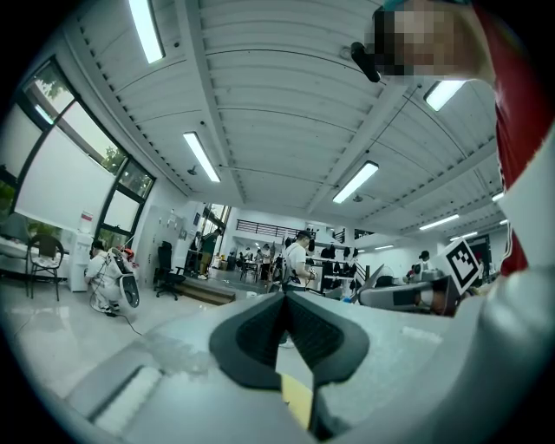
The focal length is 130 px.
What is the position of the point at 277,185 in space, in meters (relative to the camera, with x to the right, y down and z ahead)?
(-0.062, -0.876, 2.853)

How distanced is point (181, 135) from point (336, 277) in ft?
13.74

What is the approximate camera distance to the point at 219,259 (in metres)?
4.57

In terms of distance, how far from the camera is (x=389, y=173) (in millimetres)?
1794

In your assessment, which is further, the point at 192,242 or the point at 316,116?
the point at 192,242

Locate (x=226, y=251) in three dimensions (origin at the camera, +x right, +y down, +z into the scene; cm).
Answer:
(-200.3, 105.0, 468.7)

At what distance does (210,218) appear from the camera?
15.029 ft

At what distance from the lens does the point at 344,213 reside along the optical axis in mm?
3622

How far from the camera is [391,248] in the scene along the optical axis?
4578 mm

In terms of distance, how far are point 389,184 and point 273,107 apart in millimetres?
2424

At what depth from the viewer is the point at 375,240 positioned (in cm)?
476.1

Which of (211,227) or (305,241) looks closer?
(305,241)

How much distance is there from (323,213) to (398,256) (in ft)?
13.02

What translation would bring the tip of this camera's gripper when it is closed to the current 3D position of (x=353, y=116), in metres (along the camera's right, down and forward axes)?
(0.846, -1.307, 1.036)

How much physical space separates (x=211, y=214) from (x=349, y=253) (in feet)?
15.60

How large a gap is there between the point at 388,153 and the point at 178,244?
476.5 cm

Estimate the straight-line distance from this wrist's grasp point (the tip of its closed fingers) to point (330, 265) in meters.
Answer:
3.32

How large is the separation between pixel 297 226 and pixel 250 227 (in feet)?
5.73

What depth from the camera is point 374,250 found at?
535.9 cm

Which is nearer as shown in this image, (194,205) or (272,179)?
(272,179)

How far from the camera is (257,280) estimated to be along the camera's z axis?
14.820ft

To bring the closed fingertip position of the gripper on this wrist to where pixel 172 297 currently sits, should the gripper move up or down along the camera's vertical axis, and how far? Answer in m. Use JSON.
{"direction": "down", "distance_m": 1.427}

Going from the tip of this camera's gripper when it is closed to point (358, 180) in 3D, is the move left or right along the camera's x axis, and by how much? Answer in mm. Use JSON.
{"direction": "right", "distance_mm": 1172}

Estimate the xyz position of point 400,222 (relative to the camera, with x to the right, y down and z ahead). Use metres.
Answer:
(3.863, -0.058, 3.330)

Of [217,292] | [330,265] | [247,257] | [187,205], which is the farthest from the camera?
[247,257]

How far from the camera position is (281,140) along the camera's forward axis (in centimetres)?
170.0

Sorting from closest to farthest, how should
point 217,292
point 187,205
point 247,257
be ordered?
point 217,292
point 187,205
point 247,257
